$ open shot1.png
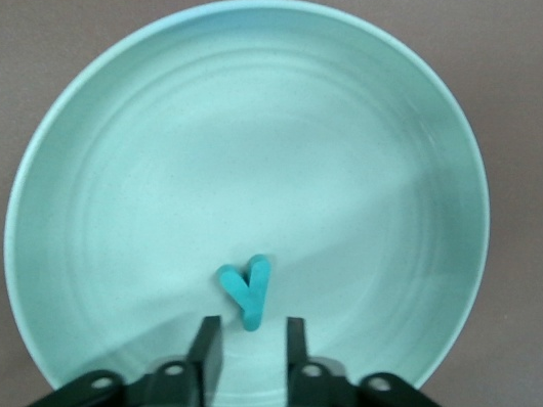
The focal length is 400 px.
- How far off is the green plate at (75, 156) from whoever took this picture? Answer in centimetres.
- About 15.0 cm.
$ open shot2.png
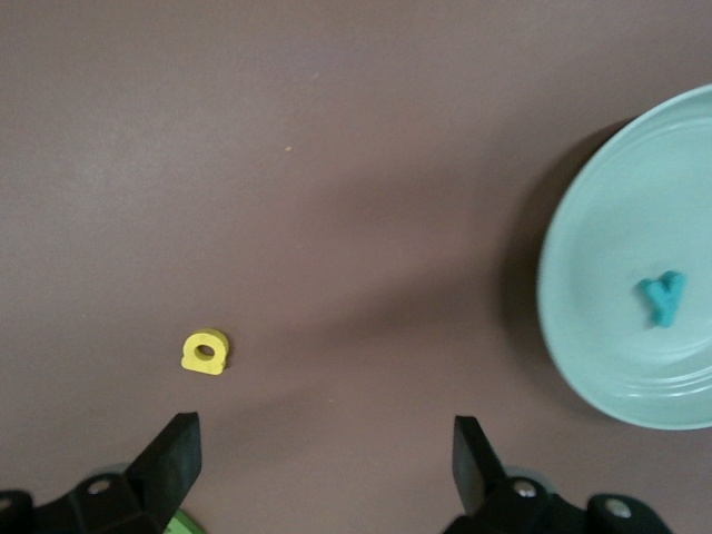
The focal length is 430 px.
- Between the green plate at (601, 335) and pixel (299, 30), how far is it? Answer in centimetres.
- About 24.7 cm.
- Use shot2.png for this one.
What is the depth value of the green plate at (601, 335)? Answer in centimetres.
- About 26.3 cm.
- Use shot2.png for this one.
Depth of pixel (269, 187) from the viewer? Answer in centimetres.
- About 23.7 cm.
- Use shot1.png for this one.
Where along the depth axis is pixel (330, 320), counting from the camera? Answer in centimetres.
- About 19.8 cm.
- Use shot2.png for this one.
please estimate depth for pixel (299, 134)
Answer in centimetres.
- About 23.2 cm.
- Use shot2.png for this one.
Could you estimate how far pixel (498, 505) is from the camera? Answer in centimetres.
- About 9.9 cm.
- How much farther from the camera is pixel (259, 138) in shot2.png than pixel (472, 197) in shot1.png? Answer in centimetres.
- 5.4 cm.
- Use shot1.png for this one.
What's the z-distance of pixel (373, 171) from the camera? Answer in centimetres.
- About 18.5 cm.
